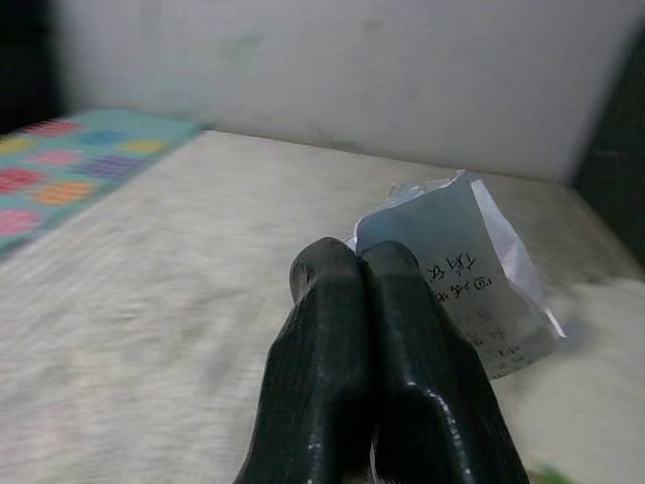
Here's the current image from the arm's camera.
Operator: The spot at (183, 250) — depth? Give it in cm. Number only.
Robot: 79.8
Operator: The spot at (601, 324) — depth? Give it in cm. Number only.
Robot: 53.5
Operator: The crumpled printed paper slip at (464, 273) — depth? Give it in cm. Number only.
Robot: 10.9
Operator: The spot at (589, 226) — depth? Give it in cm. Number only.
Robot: 102.2
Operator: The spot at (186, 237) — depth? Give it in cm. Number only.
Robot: 83.8
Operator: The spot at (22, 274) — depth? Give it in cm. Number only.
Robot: 70.1
